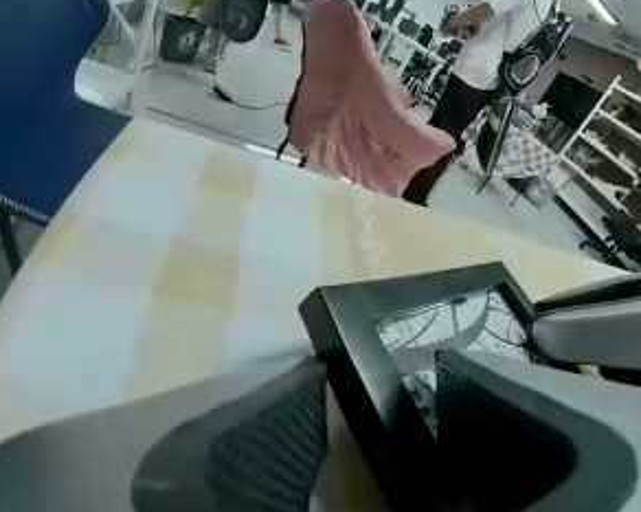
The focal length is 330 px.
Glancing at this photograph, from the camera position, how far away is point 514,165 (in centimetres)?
250.2

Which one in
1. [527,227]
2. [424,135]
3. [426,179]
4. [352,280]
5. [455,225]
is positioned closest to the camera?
[352,280]

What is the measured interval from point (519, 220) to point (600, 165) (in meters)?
2.077

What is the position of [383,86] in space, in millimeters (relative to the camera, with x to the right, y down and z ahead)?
(193, -550, 974)

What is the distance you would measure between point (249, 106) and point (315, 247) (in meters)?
2.121

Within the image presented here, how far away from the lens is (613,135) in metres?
3.169

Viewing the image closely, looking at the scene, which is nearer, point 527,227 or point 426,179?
point 426,179

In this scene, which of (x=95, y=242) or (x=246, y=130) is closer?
(x=95, y=242)

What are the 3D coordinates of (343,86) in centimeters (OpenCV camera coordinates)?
(6.4, -56.6, 102.1)

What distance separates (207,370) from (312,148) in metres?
1.160

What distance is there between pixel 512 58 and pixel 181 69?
2.038 metres

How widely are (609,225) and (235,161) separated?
14.049 ft

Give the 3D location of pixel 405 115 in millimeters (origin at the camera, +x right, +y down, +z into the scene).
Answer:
(289, -493, 1066)

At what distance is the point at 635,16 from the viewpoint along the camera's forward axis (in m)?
2.400

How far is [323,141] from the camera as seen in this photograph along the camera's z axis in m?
1.169

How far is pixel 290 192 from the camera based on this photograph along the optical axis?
0.203 m

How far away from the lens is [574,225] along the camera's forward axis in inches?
137.78

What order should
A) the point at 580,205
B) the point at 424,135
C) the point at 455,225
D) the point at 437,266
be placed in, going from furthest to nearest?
1. the point at 580,205
2. the point at 424,135
3. the point at 455,225
4. the point at 437,266

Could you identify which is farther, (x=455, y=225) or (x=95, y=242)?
(x=455, y=225)

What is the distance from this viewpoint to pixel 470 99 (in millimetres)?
1326

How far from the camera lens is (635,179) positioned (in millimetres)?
2835

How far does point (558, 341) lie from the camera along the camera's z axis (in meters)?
0.145

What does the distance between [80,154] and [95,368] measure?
0.688 metres
